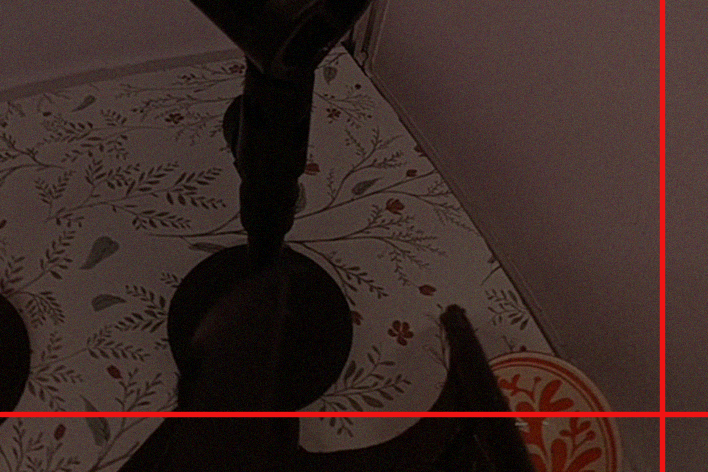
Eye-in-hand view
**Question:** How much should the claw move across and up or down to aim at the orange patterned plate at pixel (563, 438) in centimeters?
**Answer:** right by 14.6, down by 13.8

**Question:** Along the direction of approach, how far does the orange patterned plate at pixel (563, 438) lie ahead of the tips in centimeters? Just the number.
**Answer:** 7.2

